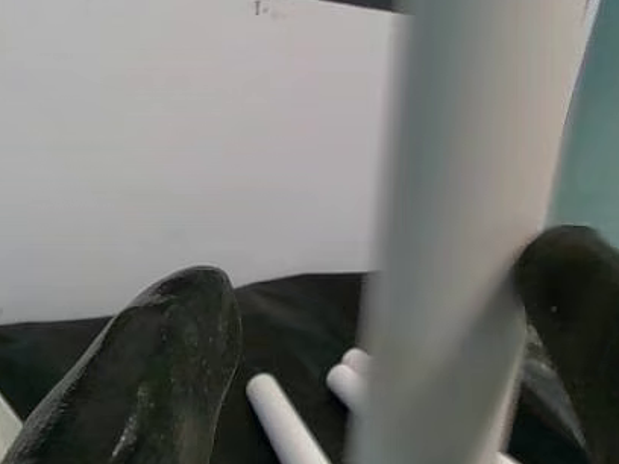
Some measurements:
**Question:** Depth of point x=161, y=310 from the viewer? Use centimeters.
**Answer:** Its depth is about 8.0 centimeters.

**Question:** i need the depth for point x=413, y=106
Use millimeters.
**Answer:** Its depth is about 97 millimeters.

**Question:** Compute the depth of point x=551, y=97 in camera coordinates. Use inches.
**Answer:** It's about 3.7 inches away.

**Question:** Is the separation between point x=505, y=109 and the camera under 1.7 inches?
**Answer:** No

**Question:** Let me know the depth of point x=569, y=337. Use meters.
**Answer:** Roughly 0.085 meters.

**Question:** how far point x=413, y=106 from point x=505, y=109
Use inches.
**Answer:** Roughly 0.6 inches in a straight line.

